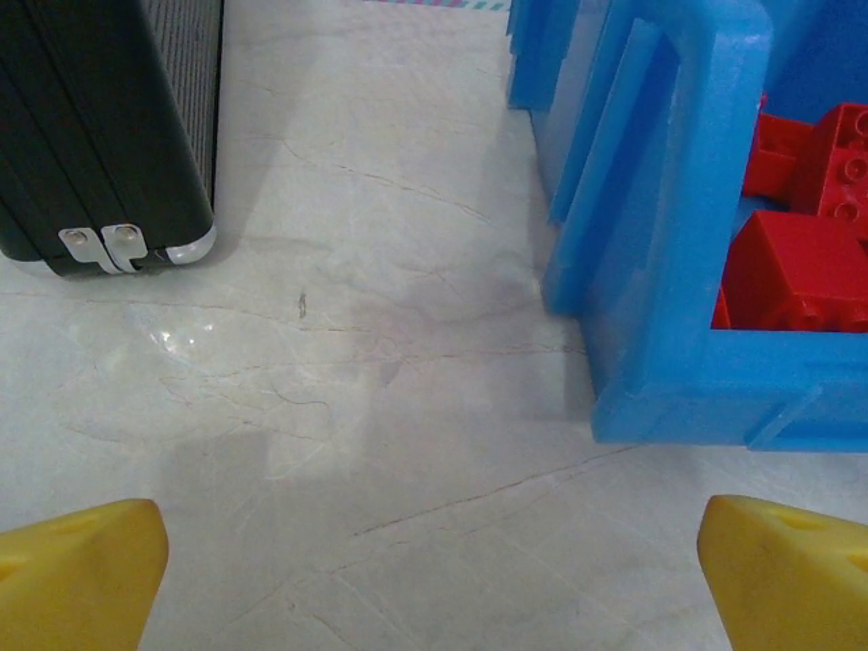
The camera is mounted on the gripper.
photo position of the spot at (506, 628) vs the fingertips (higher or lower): lower
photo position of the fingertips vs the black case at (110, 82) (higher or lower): lower
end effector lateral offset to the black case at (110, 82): 7.9 centimetres left
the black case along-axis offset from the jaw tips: 7.6 centimetres
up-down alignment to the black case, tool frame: 7.0 centimetres up
